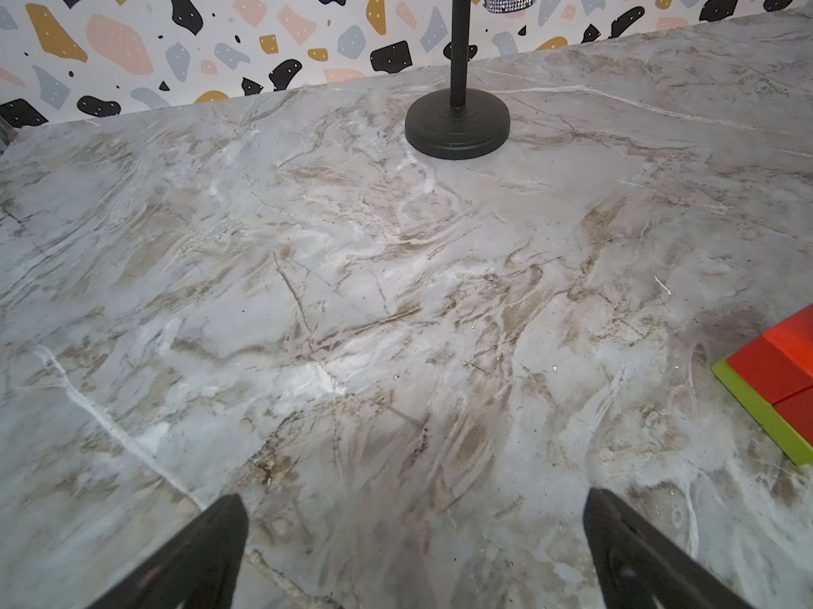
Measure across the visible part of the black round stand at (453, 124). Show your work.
Physical size ≈ 11.0 cm
Edges: (405, 124), (509, 124)
Size in the image = 509 - 405 = 104 px
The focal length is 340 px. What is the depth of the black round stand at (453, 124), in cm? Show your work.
Depth = focal length * physical size / size in the image = 340 * 11.0 / 104 = 36.0 cm
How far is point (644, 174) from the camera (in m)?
0.323
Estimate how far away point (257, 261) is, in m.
0.291
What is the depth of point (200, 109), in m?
0.440
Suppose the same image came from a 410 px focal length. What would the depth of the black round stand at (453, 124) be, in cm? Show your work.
Depth = focal length * physical size / size in the image = 410 * 11.0 / 104 = 43.4 cm
